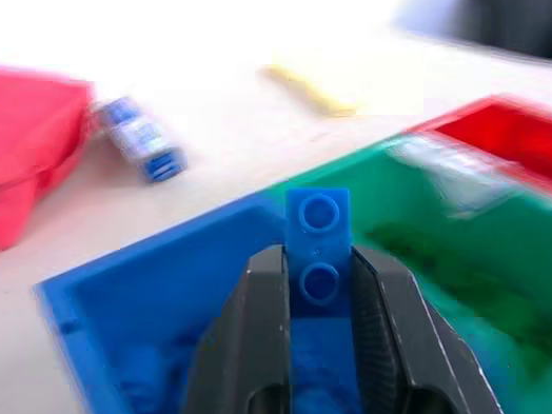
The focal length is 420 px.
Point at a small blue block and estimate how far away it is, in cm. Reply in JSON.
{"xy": [317, 212], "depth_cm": 9.5}
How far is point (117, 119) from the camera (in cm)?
41.8
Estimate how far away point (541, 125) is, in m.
0.33
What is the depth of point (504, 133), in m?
0.35
